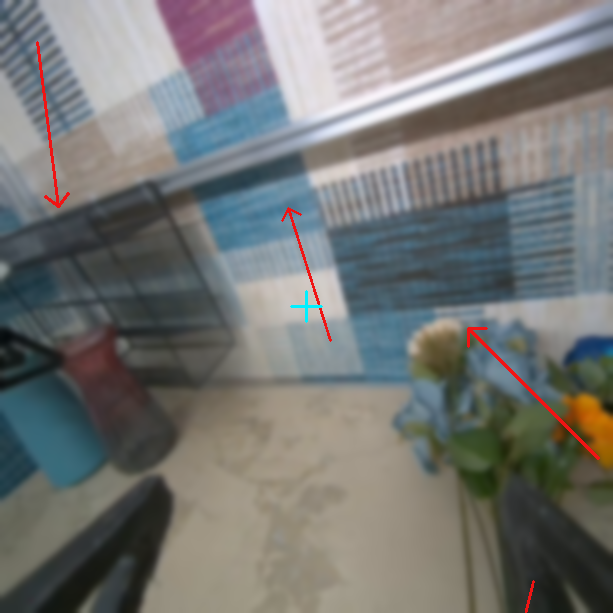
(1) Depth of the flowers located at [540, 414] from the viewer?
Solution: Seen from the camera, the flowers located at [540, 414] lies at a depth of 12.1 inches.
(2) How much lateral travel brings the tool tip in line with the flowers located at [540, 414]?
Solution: The horizontal offset in the image from the tool tip to the flowers located at [540, 414] is 7.2 inches right.
